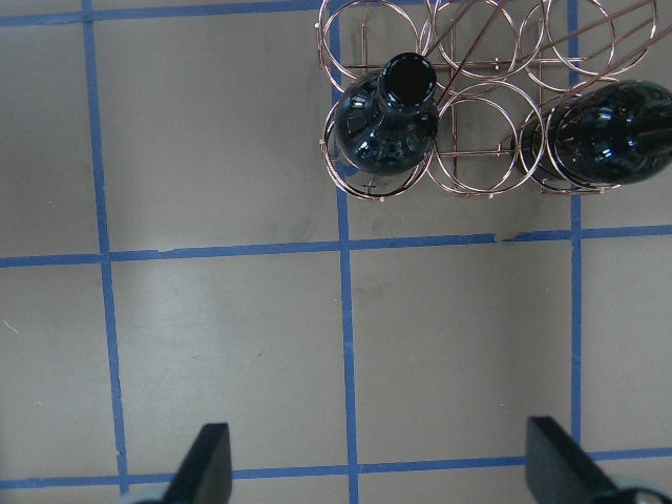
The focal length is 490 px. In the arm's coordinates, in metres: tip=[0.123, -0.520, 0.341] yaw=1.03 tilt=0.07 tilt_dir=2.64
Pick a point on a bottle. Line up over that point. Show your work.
Bottle: pixel (383, 142)
Where the gripper would land: (352, 299)
Error right in the image ~ 0.018 m
Error up in the image ~ 0.125 m
Image right, in the arm's axes = (cos(yaw), sin(yaw)) = (cos(1.03), sin(1.03)) = (0.515, 0.857)
Image up, in the arm's axes = (-sin(yaw), cos(yaw)) = (-0.857, 0.515)
Move = error right * image right + error up * image up = 0.018 * (0.515, 0.857) + 0.125 * (-0.857, 0.515) = (-0.098, 0.080) m
New position = tip + move = (0.123, -0.520) + (-0.098, 0.080) = (0.025, -0.440) m
Length of the move = sqrt((-0.098)**2 + 0.080**2) = 0.127 m
Lined up before the move (within 0.02 m)? 0.127 >= 0.02, so no
